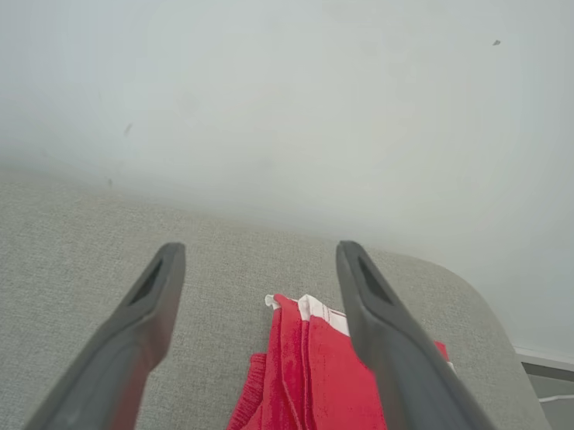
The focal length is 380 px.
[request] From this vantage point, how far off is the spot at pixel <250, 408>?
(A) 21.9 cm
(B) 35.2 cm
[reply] A
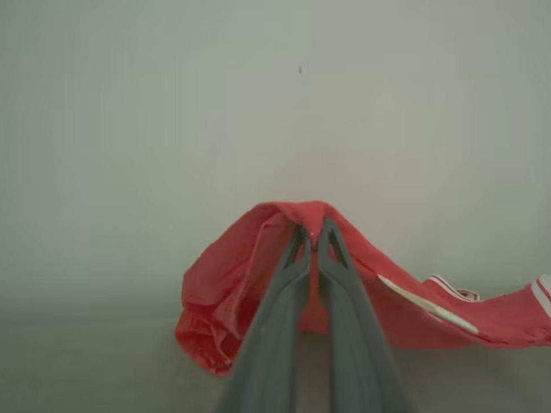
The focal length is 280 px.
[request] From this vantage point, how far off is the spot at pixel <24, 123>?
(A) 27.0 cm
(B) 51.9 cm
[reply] A
